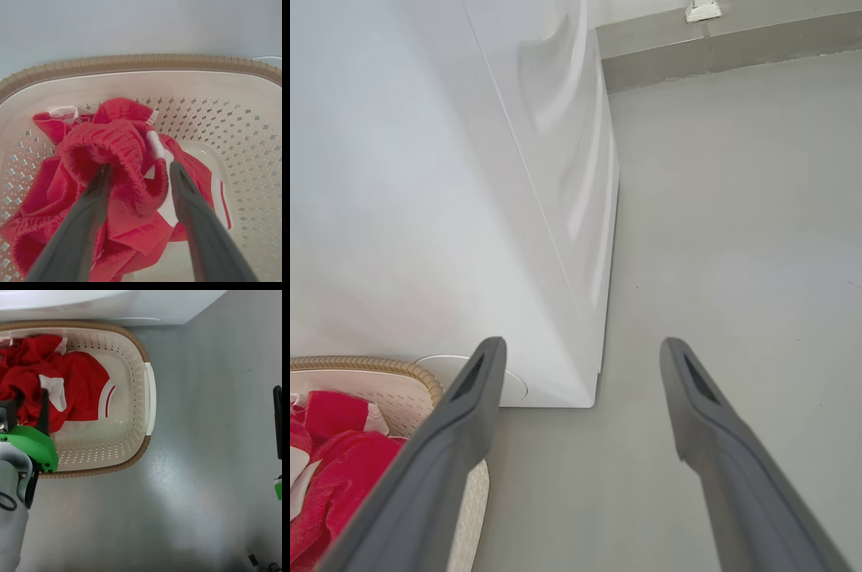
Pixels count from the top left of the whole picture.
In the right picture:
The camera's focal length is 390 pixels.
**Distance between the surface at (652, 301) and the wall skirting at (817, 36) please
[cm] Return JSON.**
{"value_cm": 69}

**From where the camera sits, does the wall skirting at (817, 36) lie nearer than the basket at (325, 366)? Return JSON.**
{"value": false}

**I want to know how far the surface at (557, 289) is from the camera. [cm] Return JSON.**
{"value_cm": 28}

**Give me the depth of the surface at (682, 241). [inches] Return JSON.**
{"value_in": 21}

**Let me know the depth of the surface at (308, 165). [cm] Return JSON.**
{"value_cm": 18}

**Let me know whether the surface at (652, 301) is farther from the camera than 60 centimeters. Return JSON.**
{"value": false}

